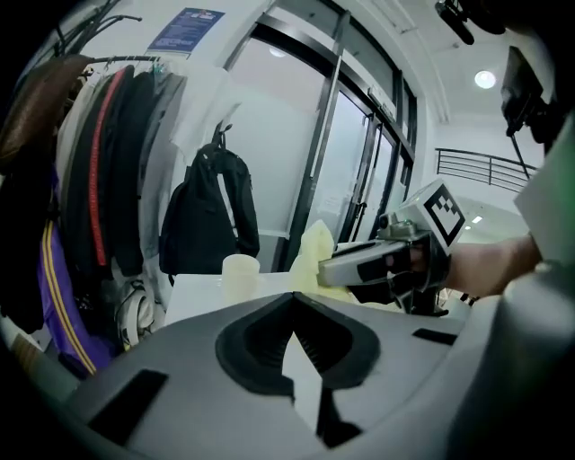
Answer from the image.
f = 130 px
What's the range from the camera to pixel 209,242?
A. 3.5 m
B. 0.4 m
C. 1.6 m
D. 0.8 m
B
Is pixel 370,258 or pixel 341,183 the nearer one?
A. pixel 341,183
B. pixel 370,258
B
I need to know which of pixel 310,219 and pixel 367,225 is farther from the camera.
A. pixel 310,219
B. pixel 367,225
B
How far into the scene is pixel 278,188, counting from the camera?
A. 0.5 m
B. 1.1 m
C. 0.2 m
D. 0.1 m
B
